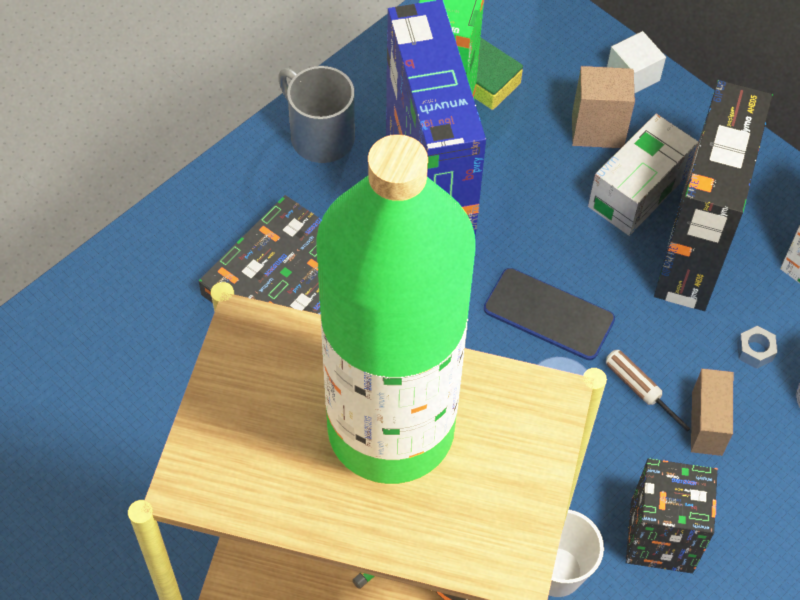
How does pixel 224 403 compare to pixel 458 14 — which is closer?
pixel 224 403

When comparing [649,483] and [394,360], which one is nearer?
[394,360]

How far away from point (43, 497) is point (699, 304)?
0.761m

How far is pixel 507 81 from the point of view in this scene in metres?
1.844

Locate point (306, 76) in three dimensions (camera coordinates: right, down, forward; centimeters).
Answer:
(-11.2, -26.7, 178.7)

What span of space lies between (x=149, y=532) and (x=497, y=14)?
1.116 metres

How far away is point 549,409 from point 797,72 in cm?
110.5

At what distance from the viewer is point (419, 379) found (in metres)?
0.879

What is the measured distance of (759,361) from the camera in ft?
5.476

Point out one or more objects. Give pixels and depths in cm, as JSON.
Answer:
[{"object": "mug", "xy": [320, 100], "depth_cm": 183.5}, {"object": "block", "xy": [638, 59], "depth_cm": 184.7}]

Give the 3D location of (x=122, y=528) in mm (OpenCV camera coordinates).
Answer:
(-293, 241, 1575)

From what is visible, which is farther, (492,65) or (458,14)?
(492,65)

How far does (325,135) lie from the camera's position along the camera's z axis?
5.812 ft

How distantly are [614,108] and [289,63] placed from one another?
4.359 feet

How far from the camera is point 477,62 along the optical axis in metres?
1.802

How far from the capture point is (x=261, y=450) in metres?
1.016

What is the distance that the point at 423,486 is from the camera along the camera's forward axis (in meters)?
1.005

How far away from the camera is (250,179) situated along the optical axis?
180.5cm
